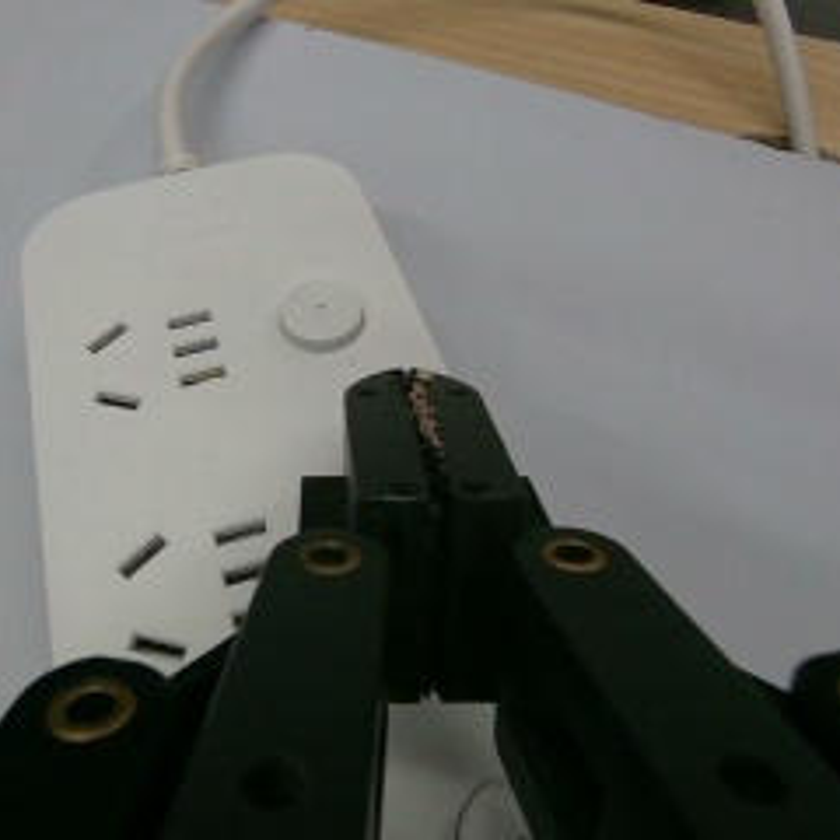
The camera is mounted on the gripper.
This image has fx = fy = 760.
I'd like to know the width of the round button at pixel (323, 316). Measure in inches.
0.6 in
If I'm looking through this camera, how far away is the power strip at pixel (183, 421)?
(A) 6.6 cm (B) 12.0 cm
(B) 12.0 cm
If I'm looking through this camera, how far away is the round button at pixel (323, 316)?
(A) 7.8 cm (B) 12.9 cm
(B) 12.9 cm
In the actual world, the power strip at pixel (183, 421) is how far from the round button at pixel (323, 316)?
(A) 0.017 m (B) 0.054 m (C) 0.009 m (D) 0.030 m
(D) 0.030 m
